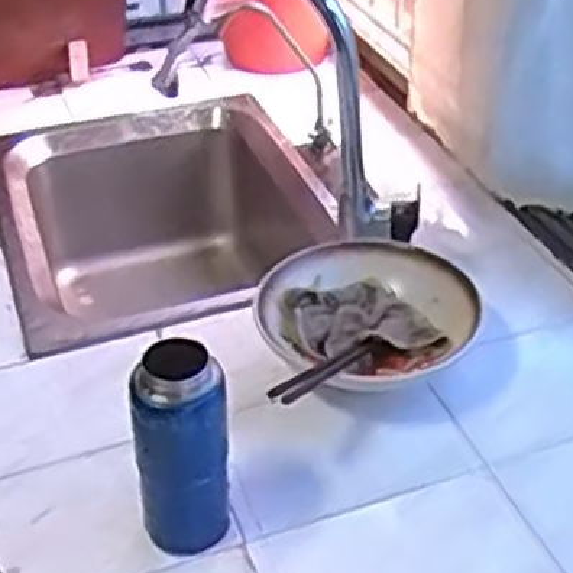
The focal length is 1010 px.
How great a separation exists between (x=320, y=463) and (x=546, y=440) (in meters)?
0.201

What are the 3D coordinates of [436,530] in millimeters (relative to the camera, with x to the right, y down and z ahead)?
(120, 194, 825)

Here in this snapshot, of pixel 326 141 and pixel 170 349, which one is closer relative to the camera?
pixel 170 349

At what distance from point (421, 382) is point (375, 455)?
0.269ft

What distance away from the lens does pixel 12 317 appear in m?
1.055

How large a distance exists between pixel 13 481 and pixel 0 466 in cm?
2.3

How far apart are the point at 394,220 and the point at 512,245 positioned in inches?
6.81

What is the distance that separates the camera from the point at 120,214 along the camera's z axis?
1.409 meters

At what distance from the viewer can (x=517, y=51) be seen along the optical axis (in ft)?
3.295

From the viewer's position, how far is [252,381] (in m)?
0.939

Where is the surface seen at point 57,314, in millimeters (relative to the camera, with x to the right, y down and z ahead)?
(-234, 28, 1052)

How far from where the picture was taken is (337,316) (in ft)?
3.130

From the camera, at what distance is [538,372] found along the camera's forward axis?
966 millimetres

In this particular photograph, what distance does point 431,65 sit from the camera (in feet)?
3.876

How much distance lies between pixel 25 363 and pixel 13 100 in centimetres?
58.3

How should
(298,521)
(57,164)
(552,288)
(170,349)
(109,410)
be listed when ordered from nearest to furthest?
(170,349), (298,521), (109,410), (552,288), (57,164)

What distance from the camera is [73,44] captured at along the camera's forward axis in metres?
1.423

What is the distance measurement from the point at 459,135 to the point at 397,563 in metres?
0.560

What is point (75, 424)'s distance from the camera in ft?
3.074

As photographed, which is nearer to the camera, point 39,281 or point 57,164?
point 39,281

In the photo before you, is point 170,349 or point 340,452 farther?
point 340,452

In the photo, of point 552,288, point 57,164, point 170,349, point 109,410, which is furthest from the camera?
point 57,164

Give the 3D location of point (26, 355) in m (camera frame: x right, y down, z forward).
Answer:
(-0.253, 0.066, 1.009)
